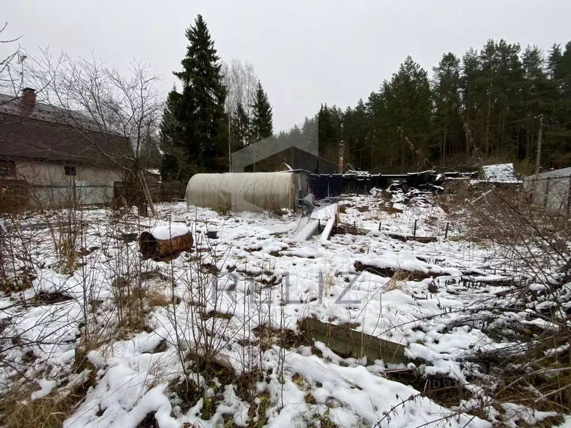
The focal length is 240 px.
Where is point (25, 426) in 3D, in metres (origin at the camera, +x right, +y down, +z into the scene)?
(-1.48, 1.21, 1.35)

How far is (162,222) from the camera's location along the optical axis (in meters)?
6.16

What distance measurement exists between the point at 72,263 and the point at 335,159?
27929 millimetres

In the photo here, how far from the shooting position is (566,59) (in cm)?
1922

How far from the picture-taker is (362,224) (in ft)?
22.5

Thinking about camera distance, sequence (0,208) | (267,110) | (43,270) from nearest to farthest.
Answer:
1. (0,208)
2. (43,270)
3. (267,110)

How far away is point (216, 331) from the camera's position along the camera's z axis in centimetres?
198

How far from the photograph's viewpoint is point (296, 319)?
2473mm

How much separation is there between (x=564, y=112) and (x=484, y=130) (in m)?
5.04

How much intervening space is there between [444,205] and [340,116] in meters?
29.1

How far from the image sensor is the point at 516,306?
2.27 meters

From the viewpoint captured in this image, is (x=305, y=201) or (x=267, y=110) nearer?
(x=305, y=201)

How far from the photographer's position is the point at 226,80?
2106 cm

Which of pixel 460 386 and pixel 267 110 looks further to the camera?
pixel 267 110

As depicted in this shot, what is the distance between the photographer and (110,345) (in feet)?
6.38

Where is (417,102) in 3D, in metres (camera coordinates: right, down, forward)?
(12.46, -10.52, 22.31)

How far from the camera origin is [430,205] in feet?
28.9

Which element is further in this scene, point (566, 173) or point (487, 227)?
point (566, 173)

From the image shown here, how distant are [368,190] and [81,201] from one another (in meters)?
13.4

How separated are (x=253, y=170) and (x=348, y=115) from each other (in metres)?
17.5

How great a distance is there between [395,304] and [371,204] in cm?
789

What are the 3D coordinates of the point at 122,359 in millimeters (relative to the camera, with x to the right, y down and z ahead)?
(-1273, 1137, 1857)

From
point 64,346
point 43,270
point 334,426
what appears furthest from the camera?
point 43,270
